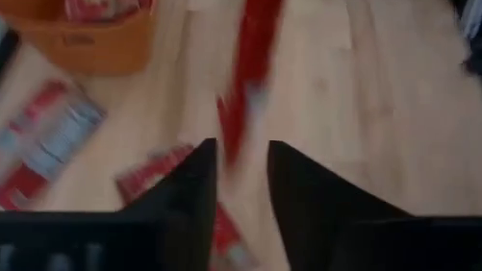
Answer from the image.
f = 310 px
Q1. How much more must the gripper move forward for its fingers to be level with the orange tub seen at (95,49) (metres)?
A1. 0.292 metres

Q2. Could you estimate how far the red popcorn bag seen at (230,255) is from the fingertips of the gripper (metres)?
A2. 0.280 metres

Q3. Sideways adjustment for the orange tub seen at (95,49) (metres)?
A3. 0.166 metres left

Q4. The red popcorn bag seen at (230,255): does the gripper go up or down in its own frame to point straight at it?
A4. down

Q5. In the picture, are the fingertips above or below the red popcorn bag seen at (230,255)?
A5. above

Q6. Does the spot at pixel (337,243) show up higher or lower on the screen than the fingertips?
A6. lower

